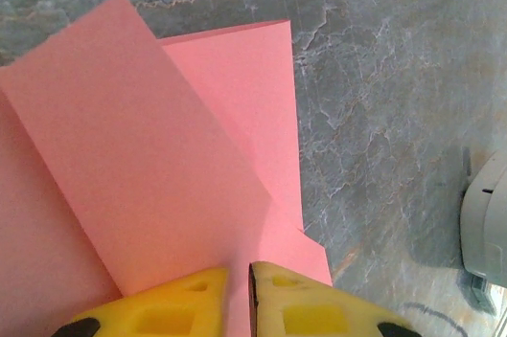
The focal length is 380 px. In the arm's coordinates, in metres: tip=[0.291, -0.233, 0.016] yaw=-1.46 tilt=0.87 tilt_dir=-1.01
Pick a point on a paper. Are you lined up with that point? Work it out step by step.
Paper: at (158, 157)
Going straight down, the gripper lands at: (232, 282)
Error right in the image ≈ -0.020 m
Error up in the image ≈ 0.034 m
Image right, in the arm's axes = (cos(yaw), sin(yaw)) = (cos(-1.46), sin(-1.46)) = (0.111, -0.994)
Image up, in the arm's axes = (-sin(yaw), cos(yaw)) = (0.994, 0.111)
Move = error right · image right + error up · image up = -0.020 · (0.111, -0.994) + 0.034 · (0.994, 0.111) = (0.032, 0.024) m
Goal = tip + move = (0.291, -0.233) + (0.032, 0.024) = (0.323, -0.209) m
Distance to move = √(0.032² + 0.024²) = 0.040 m
Lined up (within 0.02 m)? 0.040 ≥ 0.02, so no
